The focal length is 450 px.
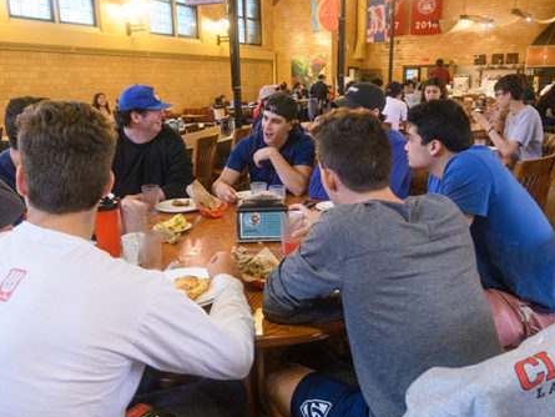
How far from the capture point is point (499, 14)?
14.4 meters

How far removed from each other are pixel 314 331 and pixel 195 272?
19.4 inches

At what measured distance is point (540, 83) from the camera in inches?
549

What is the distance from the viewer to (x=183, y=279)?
1.46m

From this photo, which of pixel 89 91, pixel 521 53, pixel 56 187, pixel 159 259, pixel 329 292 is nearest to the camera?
pixel 56 187

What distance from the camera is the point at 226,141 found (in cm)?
524

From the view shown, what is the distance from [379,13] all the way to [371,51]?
660cm

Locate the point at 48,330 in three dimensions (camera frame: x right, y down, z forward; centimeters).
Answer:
(-43, 23, 86)

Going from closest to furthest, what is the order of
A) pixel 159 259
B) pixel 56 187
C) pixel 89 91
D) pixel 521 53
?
pixel 56 187 → pixel 159 259 → pixel 89 91 → pixel 521 53

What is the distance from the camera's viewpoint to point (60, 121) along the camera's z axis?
1022 mm

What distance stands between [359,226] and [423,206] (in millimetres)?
213

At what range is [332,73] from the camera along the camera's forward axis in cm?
1479

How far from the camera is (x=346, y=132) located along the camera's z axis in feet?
4.49

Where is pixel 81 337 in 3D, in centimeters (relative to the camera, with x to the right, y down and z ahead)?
(-38, 25, 88)

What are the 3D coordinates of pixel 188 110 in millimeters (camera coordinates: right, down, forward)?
(-2216, -2457, 11222)

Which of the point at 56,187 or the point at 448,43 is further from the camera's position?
the point at 448,43

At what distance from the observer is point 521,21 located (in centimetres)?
1413

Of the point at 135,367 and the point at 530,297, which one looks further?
the point at 530,297

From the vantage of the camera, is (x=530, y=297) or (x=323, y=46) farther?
(x=323, y=46)

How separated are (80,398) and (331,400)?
2.45 feet

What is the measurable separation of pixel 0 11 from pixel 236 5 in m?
4.97

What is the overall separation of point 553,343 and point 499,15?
54.2 ft

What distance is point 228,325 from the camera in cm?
113
